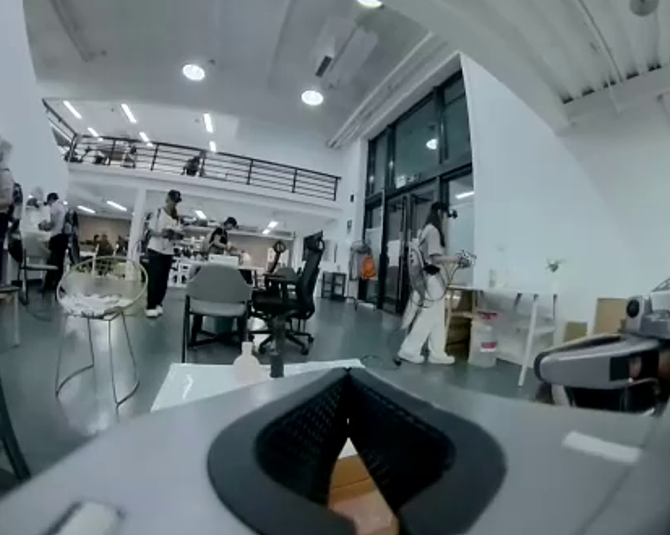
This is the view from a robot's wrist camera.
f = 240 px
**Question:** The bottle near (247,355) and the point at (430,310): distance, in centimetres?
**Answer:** ~194.3 cm.

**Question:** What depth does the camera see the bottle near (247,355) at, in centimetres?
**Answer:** ~66.0 cm.

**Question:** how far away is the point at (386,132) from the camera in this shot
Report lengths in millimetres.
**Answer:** ~5618 mm.

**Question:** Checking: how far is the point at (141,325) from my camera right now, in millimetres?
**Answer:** ~2412 mm.

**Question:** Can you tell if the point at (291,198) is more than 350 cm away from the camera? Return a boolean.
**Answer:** True

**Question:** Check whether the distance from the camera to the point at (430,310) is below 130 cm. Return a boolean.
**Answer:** False

